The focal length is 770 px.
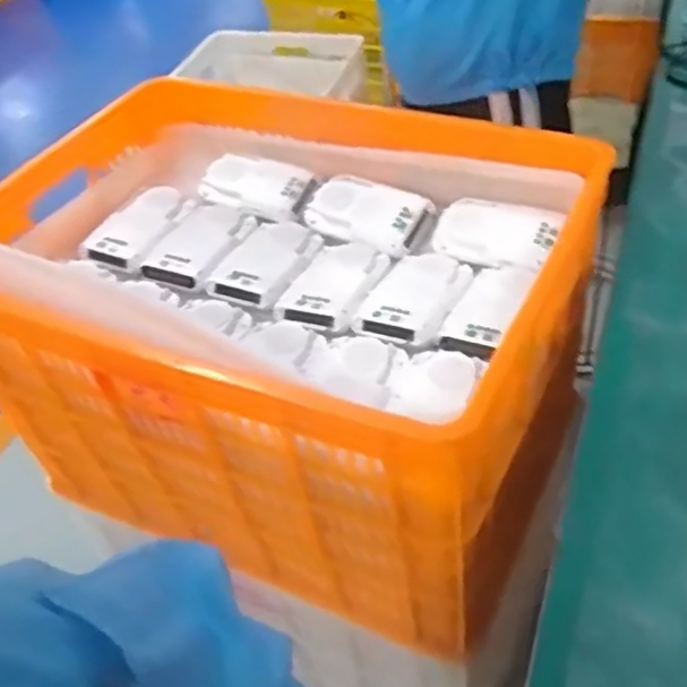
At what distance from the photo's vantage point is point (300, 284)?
2.932 feet

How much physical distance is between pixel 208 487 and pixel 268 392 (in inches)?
10.07

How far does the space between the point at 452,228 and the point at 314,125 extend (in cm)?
29.4

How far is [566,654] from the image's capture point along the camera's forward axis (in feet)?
1.666

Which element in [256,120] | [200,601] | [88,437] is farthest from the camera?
[256,120]

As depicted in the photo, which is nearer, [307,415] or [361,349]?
[307,415]

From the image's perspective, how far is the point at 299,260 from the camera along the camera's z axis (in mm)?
933

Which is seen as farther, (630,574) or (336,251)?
(336,251)

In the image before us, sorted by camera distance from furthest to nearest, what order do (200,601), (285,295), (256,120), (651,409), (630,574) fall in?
(256,120), (285,295), (651,409), (630,574), (200,601)

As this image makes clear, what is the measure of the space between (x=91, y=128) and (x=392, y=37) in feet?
1.329

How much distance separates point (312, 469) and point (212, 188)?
0.494 meters

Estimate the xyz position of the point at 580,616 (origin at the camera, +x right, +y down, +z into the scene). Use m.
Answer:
(0.163, 0.188, 0.520)

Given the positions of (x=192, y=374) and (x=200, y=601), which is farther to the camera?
(x=192, y=374)

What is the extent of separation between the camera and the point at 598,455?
591 millimetres

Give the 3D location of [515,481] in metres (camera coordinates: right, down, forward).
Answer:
(0.203, 0.163, 0.895)

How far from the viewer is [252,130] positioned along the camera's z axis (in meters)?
1.101

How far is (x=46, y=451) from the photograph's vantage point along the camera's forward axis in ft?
3.291

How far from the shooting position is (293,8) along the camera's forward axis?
7.953 ft

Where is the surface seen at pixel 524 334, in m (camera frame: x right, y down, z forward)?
(0.153, -0.008, 0.643)

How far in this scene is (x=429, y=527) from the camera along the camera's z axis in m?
0.678

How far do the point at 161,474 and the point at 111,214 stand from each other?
35.8 cm

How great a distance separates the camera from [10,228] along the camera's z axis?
92.4cm

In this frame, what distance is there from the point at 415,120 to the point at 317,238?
203 millimetres
